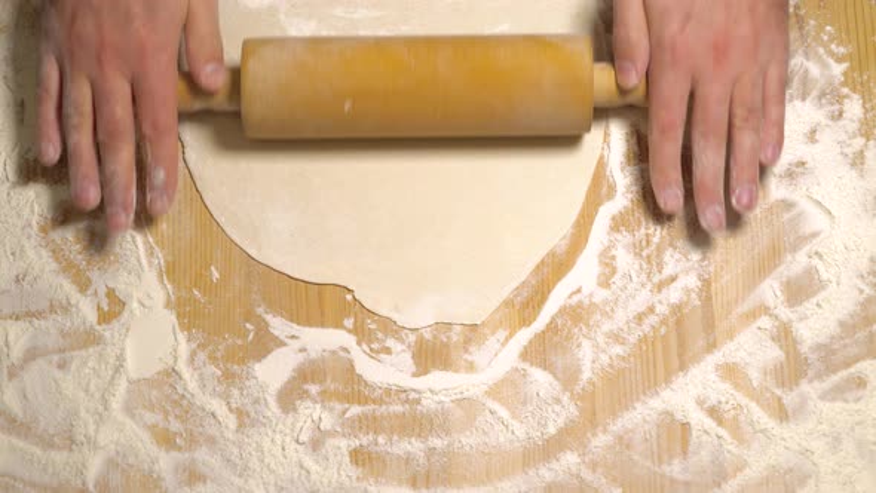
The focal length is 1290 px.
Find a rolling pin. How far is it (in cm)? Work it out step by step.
Position in the image: (413, 89)
Edge pixels: (181, 89), (645, 89)
Span in the image = 645 − 181 = 464 px
True span ≈ 31.4 cm
Depth = focal length × true span / span in the image = 1290 × 31.4 / 464 = 87.3 cm
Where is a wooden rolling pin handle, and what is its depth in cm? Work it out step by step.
Position in the image: (205, 98)
Edge pixels: (177, 97), (239, 92)
Span in the image = √((239 − 177)² + (97 − 92)²) = 62 px
True span ≈ 4.3 cm
Depth = focal length × true span / span in the image = 1290 × 4.3 / 62 = 89.5 cm
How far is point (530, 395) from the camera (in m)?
0.905
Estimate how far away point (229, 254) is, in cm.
92.3
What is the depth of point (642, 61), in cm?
88.6
